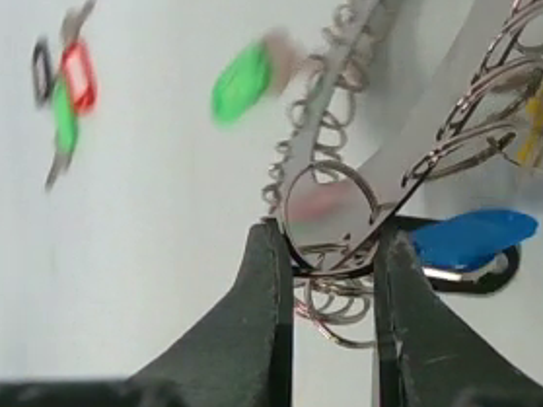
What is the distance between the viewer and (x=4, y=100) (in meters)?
0.609

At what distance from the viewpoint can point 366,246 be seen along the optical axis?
0.165m

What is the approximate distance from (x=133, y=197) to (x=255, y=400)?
0.373m

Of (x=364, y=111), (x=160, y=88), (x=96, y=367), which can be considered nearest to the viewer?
(x=364, y=111)

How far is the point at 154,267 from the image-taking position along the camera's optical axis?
16.54 inches

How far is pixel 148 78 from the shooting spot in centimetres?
41.1

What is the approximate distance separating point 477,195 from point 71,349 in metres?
0.367

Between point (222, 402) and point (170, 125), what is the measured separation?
334 millimetres

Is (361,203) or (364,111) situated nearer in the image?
(361,203)

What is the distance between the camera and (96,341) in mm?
492

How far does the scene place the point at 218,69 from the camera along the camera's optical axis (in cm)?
35.4

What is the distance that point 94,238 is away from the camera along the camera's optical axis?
1.592 feet

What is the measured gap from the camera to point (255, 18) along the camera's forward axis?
32.8 centimetres

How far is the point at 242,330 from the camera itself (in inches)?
3.74

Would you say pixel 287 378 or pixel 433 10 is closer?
pixel 287 378

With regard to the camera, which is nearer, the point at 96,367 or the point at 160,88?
the point at 160,88

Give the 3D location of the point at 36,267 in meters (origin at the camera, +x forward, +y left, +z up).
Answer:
(0.575, 0.170, -0.046)

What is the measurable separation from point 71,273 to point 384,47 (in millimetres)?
323

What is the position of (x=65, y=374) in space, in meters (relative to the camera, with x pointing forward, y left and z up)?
(0.539, 0.138, -0.115)

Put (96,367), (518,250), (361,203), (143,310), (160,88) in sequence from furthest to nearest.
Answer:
(96,367) → (143,310) → (160,88) → (518,250) → (361,203)

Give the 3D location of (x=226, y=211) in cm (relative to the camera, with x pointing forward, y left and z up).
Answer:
(35.6, 2.0, -0.3)

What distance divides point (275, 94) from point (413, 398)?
0.846 ft

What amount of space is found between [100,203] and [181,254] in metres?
0.102
